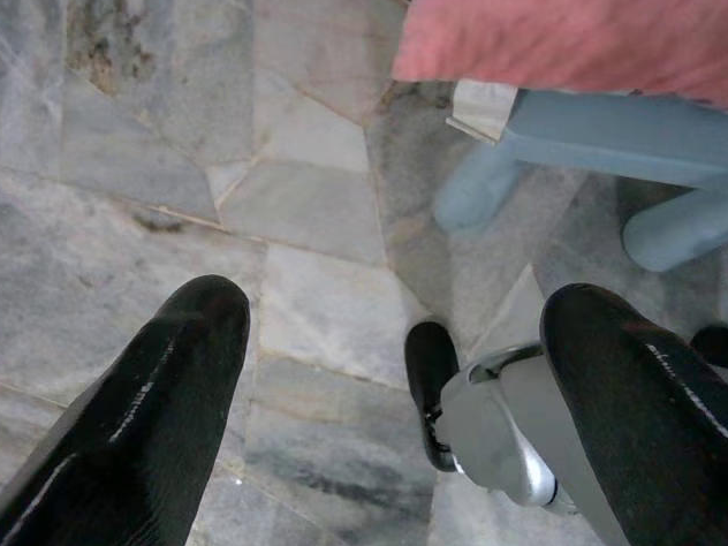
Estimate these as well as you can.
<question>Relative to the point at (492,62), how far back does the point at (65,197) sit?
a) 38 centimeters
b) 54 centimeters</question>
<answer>a</answer>
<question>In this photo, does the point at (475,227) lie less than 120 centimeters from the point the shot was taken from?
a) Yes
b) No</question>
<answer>a</answer>
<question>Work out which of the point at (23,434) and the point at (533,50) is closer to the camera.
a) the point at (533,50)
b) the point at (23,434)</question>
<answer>a</answer>
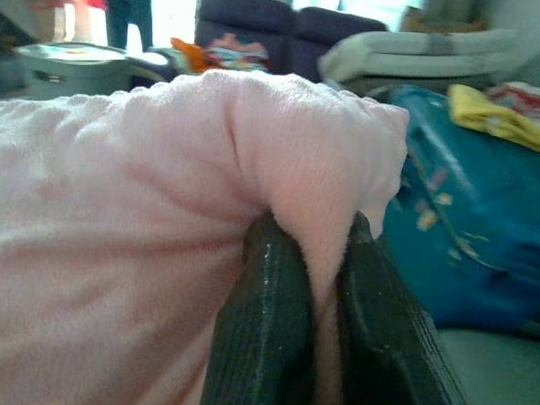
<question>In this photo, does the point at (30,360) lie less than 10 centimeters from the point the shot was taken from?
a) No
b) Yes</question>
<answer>b</answer>
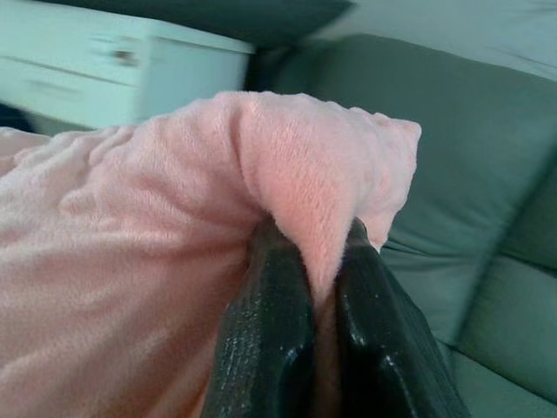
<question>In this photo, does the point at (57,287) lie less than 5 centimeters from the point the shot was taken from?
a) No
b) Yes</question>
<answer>a</answer>
